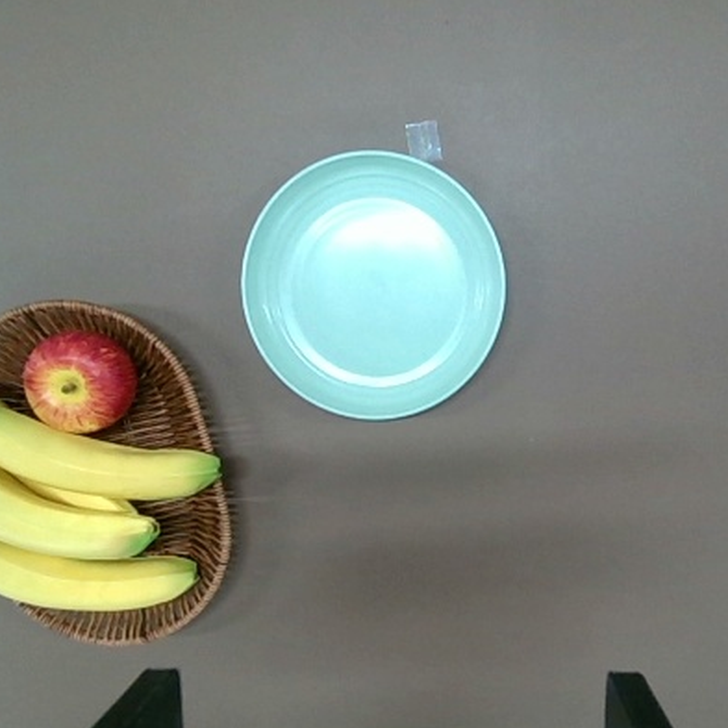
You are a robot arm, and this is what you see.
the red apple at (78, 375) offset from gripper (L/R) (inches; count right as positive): -10
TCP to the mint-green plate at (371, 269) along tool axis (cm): 40
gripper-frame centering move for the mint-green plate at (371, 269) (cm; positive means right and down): -4, -14
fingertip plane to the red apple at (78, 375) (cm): 35
